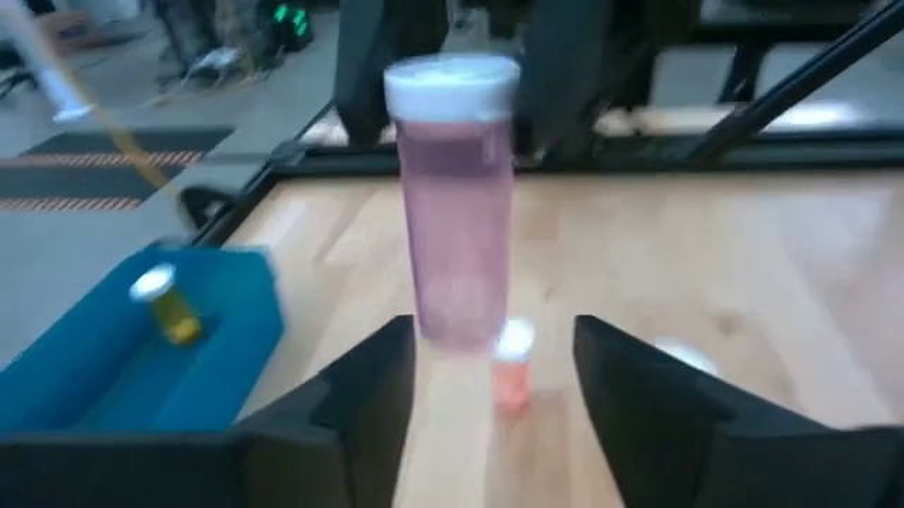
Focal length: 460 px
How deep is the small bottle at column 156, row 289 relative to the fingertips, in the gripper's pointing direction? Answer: 20.5 cm.
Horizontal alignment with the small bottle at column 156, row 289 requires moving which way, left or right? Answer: Left.
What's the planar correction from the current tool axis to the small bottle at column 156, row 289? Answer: 22.9 cm to the left, 7.9 cm down.
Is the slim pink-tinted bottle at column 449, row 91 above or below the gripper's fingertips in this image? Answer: Above.
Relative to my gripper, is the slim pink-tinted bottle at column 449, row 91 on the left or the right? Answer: Left.
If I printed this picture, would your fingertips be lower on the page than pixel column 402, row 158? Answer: Yes.
